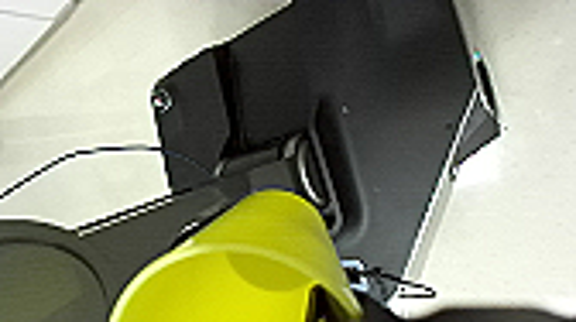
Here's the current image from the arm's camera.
Can you tell me whether the spot at <433, 217> or the spot at <495, 18> is closer to the camera?
The spot at <433, 217>.
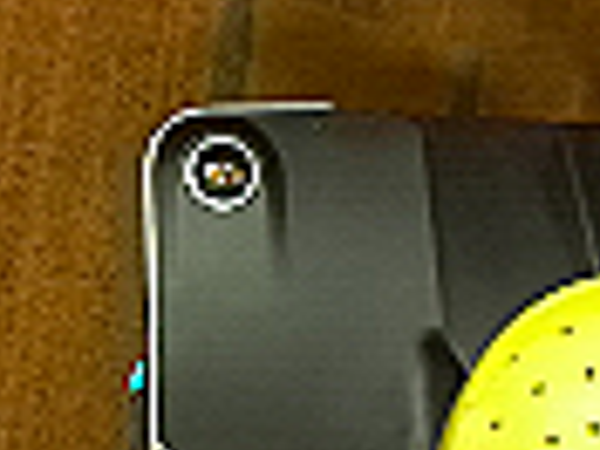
Can you tell me whether the spot at <337, 357> or the spot at <494, 71> is closer to the camera?
The spot at <337, 357>.
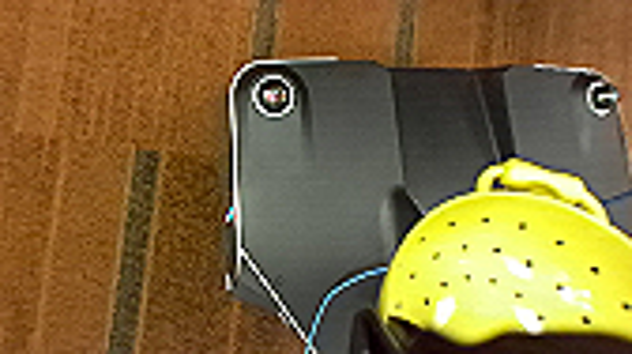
Can you tell me whether the spot at <144, 314> or the spot at <325, 69> is closer to the camera?
The spot at <325, 69>.
